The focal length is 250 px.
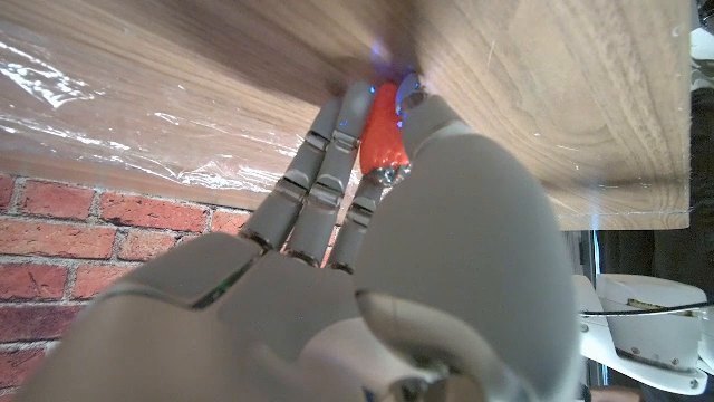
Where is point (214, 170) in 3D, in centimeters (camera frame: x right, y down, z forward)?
(-18.7, -4.7, 31.6)

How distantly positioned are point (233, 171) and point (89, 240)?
0.430m

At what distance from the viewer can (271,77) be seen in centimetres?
13.2

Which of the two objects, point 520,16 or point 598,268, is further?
point 598,268

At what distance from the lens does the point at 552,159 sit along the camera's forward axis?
20.9 centimetres

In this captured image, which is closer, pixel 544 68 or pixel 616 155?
pixel 544 68

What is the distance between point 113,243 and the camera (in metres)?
0.512

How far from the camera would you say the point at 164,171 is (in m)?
0.341

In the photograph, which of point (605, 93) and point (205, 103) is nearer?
point (605, 93)

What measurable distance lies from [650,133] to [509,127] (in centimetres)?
9.0

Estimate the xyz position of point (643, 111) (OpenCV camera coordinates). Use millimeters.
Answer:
(158, -51, 139)

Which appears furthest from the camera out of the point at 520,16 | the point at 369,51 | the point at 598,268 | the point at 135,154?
the point at 598,268

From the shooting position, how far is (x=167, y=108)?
0.171m

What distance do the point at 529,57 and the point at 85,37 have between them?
20.0cm

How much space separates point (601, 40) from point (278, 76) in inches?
5.60

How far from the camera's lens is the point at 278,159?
25.5 centimetres

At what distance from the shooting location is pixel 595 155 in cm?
19.8

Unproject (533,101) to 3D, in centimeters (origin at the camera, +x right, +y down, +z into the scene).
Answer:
(9.4, -5.5, 13.6)

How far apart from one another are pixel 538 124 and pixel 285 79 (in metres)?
0.157

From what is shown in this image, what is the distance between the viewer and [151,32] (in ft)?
0.356

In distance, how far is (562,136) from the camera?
6.80 inches

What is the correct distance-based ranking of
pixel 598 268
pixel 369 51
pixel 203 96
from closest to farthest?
pixel 369 51 < pixel 203 96 < pixel 598 268
